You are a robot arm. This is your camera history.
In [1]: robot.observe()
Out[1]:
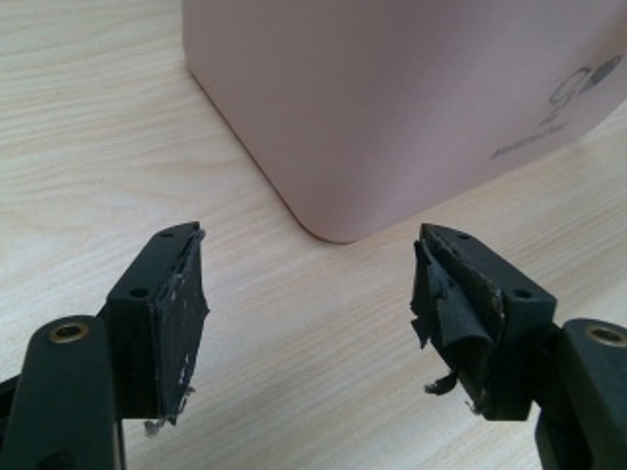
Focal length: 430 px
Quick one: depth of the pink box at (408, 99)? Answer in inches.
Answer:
4.8 in
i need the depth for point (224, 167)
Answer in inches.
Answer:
7.5 in
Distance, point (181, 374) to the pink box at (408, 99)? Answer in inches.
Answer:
3.7 in
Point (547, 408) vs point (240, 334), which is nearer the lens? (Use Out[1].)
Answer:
point (547, 408)
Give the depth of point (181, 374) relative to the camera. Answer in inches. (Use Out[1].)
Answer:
3.2 in
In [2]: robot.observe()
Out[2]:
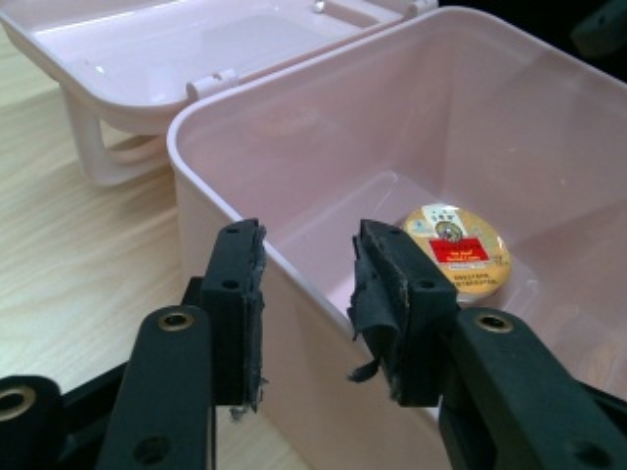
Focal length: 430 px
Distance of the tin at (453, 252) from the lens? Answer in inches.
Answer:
10.7 in
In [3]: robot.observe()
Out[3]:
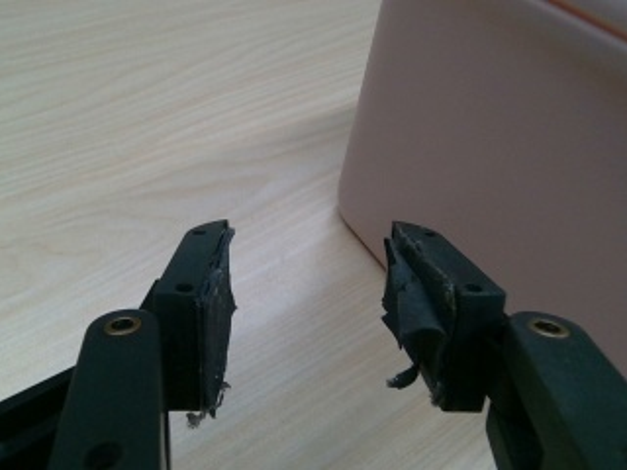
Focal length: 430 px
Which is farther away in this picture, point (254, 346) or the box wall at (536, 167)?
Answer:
point (254, 346)
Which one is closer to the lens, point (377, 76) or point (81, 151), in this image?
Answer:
point (377, 76)
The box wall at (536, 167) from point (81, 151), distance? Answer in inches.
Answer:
8.7 in
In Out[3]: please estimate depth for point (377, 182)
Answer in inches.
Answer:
7.0 in
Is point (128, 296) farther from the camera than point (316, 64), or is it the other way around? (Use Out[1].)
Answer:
point (316, 64)
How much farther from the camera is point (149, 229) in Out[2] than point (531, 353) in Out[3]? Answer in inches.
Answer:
7.8 in
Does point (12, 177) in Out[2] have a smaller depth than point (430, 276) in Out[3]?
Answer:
nope
